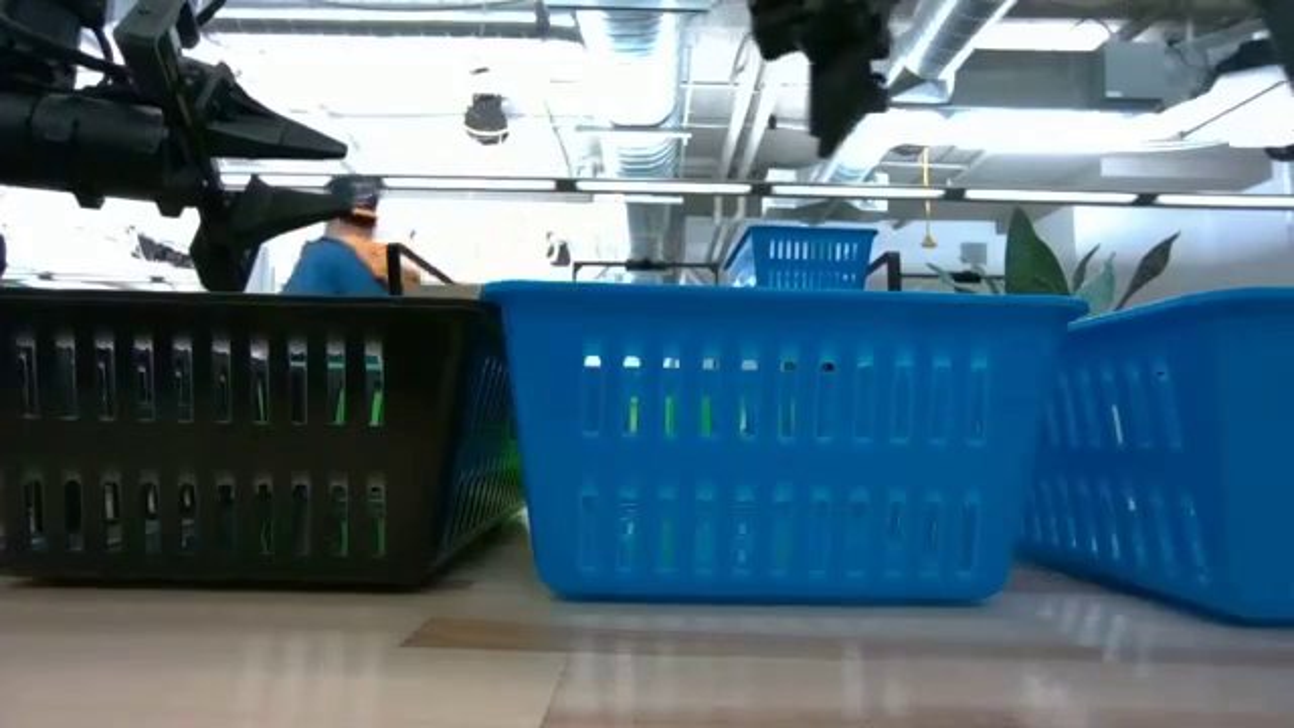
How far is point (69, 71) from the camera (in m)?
0.397
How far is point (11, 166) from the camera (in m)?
0.368
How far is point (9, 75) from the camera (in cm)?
38.2
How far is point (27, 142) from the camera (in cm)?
36.3
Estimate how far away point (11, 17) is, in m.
0.367
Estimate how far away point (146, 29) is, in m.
0.327
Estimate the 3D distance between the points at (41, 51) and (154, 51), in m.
0.117
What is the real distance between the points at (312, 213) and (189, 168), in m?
0.069
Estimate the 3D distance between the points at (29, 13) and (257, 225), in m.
0.156
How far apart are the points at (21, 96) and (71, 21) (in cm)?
6.1
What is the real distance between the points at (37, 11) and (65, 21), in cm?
1.4
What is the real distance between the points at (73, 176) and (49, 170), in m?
0.011
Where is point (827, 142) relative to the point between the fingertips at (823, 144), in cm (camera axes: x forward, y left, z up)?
1.8, -0.8, 0.8
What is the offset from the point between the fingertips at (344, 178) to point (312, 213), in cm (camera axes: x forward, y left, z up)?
0.3, 2.3, -2.2
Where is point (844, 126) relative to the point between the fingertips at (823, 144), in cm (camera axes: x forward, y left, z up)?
1.6, -2.1, 2.0
